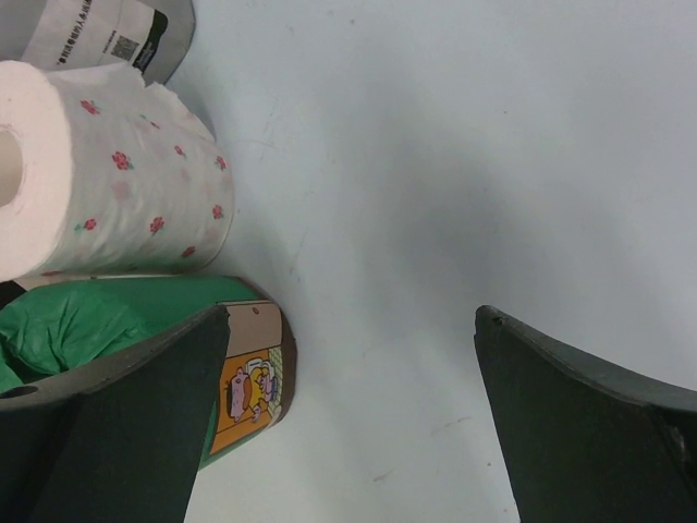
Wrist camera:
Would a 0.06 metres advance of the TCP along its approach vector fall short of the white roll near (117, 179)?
yes
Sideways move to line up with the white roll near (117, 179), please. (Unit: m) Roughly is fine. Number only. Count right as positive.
-0.11
